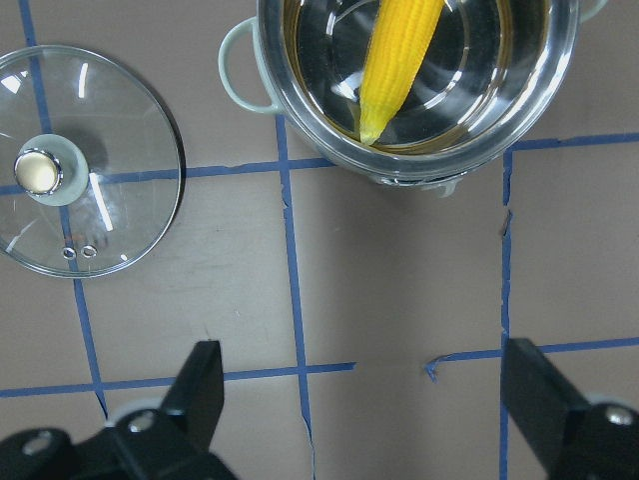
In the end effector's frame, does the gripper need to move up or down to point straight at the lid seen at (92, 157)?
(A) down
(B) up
(B) up
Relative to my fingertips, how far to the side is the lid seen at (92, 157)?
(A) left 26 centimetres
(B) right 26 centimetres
(A) left 26 centimetres
